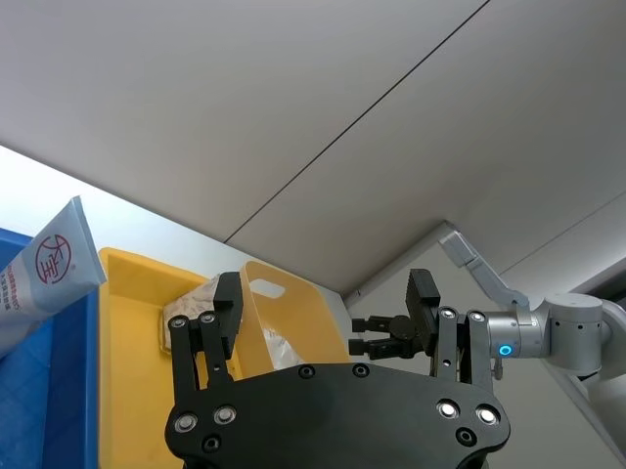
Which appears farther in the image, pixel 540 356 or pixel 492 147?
pixel 492 147

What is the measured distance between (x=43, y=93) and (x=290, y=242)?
0.577 meters

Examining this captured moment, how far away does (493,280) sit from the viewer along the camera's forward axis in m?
0.457

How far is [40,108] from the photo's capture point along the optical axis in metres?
0.524

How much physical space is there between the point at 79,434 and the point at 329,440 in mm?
334

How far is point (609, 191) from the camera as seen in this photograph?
52.95 inches

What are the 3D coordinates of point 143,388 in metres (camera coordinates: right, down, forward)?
(-0.218, 0.198, 0.494)

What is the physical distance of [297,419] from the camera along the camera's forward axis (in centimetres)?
11.0

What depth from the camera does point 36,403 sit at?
384 mm

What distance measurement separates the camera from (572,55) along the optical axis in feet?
2.588

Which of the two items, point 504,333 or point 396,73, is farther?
point 396,73

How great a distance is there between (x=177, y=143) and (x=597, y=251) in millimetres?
1755

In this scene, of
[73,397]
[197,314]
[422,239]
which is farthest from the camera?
[422,239]

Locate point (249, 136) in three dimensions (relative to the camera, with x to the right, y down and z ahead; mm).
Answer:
(-110, -176, 683)

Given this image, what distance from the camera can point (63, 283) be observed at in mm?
309

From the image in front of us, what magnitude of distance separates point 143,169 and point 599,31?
91.6cm

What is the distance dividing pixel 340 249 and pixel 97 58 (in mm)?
716

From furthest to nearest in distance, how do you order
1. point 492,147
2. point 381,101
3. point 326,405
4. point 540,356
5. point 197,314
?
point 492,147, point 381,101, point 197,314, point 540,356, point 326,405

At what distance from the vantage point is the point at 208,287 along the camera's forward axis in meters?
0.582

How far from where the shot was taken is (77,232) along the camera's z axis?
0.314m

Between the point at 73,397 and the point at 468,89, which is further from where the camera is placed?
the point at 468,89

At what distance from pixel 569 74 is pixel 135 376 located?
3.306ft

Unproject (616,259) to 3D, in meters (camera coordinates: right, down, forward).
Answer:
(1.325, 0.105, 1.659)
